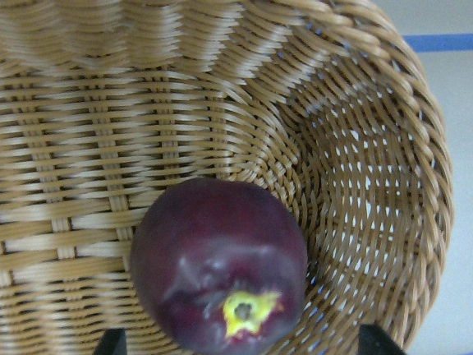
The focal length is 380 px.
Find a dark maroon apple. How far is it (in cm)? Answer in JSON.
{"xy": [218, 256], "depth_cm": 14.2}
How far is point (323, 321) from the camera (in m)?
0.227
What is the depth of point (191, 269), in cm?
14.3
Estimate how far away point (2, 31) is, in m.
0.154
